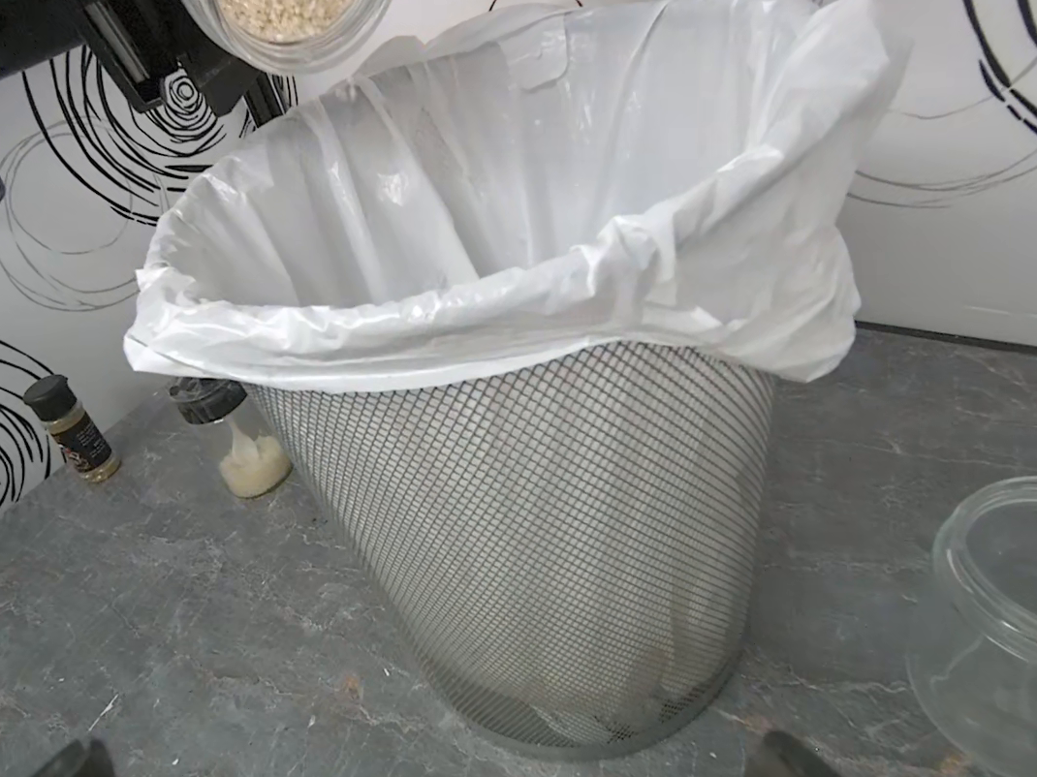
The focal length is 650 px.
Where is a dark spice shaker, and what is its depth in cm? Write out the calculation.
Location: (73, 429)
Edge pixels: (38, 381), (107, 478)
Span in the image = √((107 − 38)² + (478 − 381)²) = 119 px
Real span ≈ 11.2 cm
Depth = focal length × real span ÷ span in the image = 650 × 11.2 ÷ 119 = 61.2 cm
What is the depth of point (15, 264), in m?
0.709
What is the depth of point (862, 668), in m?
0.337
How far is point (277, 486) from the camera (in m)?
0.582
